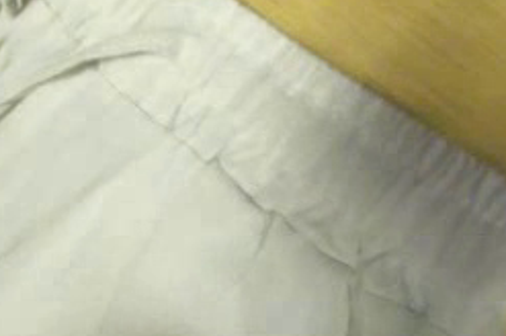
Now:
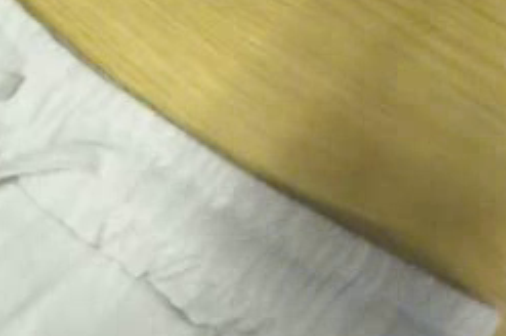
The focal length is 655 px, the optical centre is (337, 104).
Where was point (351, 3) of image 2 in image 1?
out of view
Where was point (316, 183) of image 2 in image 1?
[390, 70]
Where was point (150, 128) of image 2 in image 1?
[232, 16]
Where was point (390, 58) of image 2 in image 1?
out of view
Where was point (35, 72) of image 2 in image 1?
out of view
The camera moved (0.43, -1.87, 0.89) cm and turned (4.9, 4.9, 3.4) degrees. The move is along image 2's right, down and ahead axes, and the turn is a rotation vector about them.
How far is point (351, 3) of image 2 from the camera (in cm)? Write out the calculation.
Match in image 1: out of view, so can't triangulate
Depth by eye: about 18.9 cm
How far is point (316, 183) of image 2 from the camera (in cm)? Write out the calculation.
Match in image 1: (390, 70)
Lens distortion: too large to triangulate
Depth by eye: about 16.7 cm
